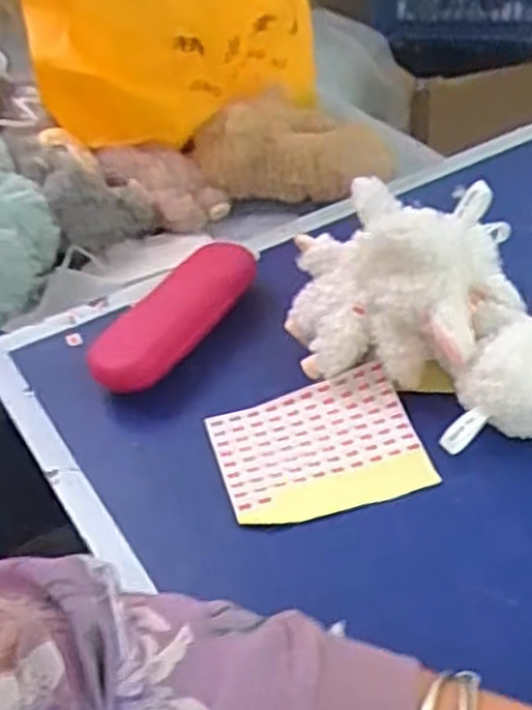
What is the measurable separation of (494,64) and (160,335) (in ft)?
3.559

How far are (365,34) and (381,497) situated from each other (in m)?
1.052

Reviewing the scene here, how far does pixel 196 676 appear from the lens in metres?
0.308

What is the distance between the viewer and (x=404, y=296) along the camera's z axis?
0.501m

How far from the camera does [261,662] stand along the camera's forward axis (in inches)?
12.22

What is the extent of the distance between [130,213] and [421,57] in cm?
82.7

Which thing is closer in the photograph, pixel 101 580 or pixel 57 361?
pixel 101 580

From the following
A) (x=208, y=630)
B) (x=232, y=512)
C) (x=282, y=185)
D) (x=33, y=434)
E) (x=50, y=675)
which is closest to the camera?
(x=50, y=675)

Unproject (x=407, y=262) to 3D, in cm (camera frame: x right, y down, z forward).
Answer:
(8.5, -5.4, 49.3)

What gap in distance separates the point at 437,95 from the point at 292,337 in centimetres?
101.2

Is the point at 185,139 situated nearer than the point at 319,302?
No

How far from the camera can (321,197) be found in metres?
0.712

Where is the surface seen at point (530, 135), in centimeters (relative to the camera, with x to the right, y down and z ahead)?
(23.9, -19.4, 74.9)

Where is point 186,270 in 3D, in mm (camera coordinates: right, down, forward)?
(-55, -57, 601)

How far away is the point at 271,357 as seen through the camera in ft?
1.814

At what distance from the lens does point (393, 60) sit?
1.371m

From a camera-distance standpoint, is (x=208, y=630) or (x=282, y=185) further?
(x=282, y=185)

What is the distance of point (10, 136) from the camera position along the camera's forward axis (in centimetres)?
70.1

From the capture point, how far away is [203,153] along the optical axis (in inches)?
29.24

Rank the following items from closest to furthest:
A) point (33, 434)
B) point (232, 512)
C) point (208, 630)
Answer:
point (208, 630) → point (232, 512) → point (33, 434)

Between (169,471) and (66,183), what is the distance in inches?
10.88

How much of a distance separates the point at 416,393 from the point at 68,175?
0.333 m

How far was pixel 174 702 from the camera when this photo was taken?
1.000 ft
